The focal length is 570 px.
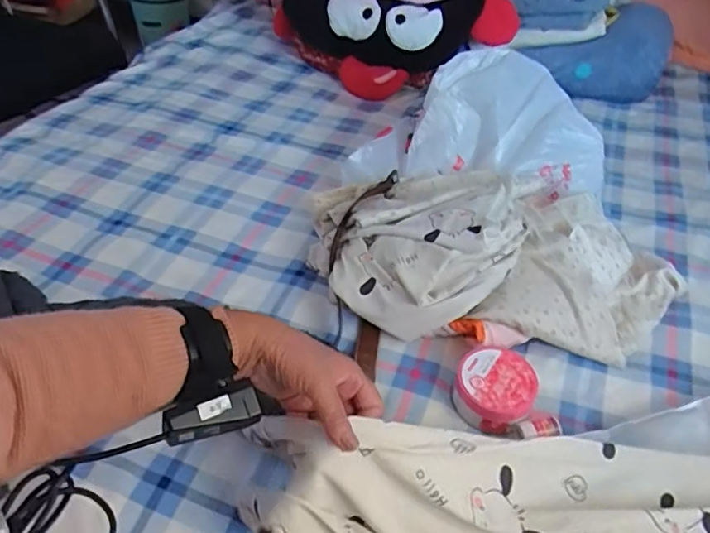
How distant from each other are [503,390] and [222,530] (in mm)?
328

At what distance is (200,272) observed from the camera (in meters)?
0.798

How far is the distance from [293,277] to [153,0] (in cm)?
184.8

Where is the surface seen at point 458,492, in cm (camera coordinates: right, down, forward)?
(9.2, 20.0, 50.3)

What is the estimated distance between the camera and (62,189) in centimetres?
89.4

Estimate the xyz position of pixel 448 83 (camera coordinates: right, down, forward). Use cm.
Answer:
(15.2, -29.6, 91.7)

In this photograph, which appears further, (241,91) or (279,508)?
(241,91)

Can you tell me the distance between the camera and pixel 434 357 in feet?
2.360

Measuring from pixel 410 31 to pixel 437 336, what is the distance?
717 mm

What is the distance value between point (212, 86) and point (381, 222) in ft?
2.076

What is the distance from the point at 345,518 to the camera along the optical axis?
19.48 inches

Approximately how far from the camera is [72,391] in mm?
352

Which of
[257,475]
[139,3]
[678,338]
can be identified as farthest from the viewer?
[139,3]

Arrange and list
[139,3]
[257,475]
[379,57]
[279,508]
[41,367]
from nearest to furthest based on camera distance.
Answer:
1. [41,367]
2. [279,508]
3. [257,475]
4. [379,57]
5. [139,3]

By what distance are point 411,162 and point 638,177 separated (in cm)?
44.3

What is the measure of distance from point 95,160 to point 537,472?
0.831m

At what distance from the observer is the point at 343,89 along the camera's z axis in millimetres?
1225

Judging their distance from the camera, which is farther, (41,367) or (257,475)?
(257,475)

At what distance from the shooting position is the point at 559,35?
1.229 meters

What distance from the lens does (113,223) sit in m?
0.845

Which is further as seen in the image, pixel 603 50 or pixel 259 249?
pixel 603 50

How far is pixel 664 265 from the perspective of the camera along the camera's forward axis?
2.607 ft

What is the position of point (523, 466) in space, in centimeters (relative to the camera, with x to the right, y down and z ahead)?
(16.3, 19.3, 54.8)
